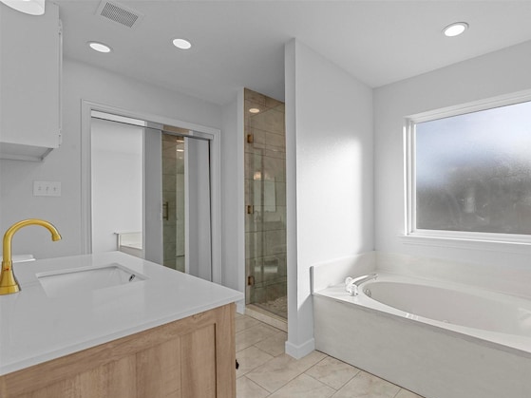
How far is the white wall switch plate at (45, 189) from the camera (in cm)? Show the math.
Endpoints: (33, 188), (61, 189)
Real size: about 21.2 cm
Size in pixels = sqrt((61 - 33)^2 + (189 - 188)^2) = 28 px
Focal length: about 300 px
Depth = focal length * real size / size in pixels = 300 * 21.2 / 28 = 227.1 cm
